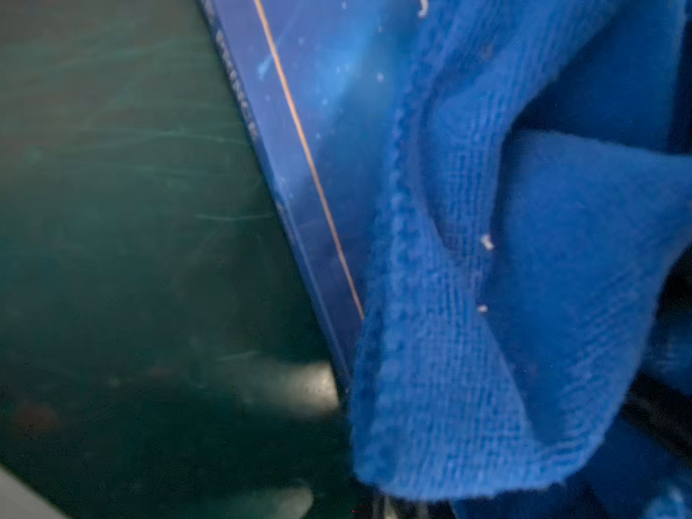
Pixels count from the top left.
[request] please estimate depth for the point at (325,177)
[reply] About 3.3in
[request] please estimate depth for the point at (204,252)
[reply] About 3.2in
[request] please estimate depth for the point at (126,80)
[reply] About 2.9in
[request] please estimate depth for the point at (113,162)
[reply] About 3.0in
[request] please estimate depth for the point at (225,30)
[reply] About 3.0in
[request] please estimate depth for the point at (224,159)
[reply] About 3.1in
